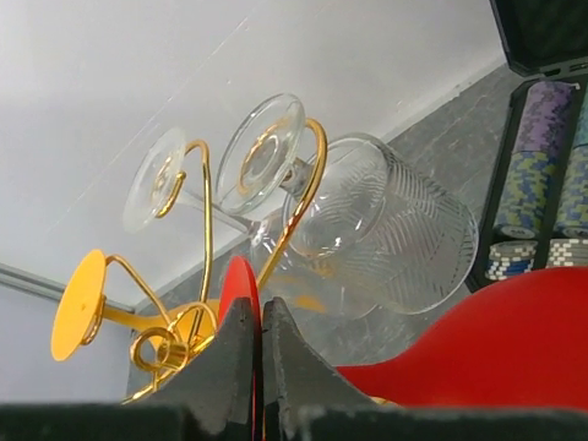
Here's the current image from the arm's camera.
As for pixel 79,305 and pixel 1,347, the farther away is pixel 1,347.
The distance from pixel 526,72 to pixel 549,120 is 67 millimetres.
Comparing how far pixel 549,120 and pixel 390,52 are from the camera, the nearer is pixel 549,120.
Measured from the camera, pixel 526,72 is 505 millimetres away.
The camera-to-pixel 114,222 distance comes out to 862 millimetres.
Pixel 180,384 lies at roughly 84 millimetres from the camera.
